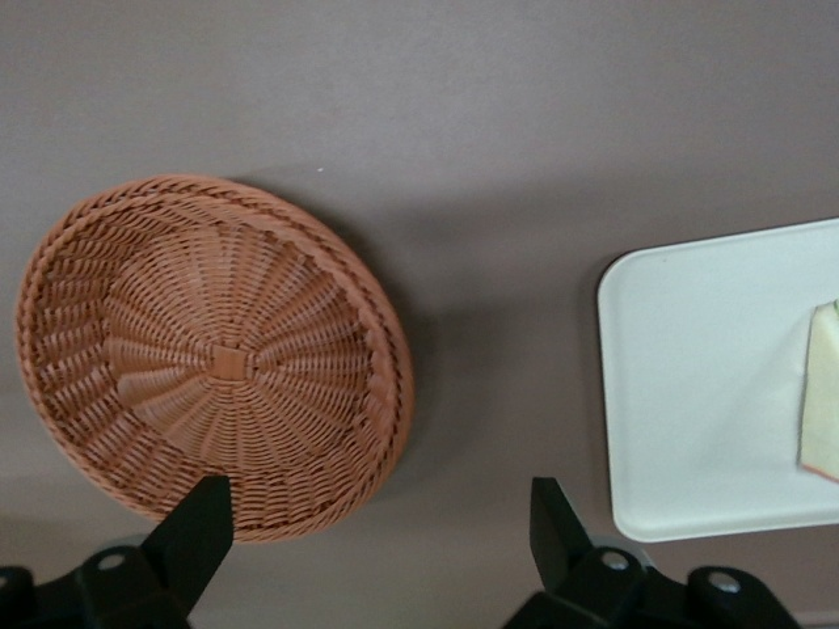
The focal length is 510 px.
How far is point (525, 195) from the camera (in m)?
0.365
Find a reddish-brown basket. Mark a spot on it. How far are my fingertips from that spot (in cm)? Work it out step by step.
Where the fingertips would meet: pixel (385, 484), depth ≈ 16.3 cm
Reddish-brown basket: pixel (197, 355), depth ≈ 40.7 cm
Forward = object depth - fingertip depth = 40.7 - 16.3 = 24.4 cm
Right of the fingertips ≈ -16.9 cm
Down from the fingertips ≈ -2.5 cm
Distance = sqrt(forward^2 + right^2 + down^2) = sqrt(24.4^2 + (-16.9)^2 + (-2.5)^2) = 29.8 cm
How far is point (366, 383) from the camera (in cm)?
40.4
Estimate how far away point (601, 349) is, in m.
0.400
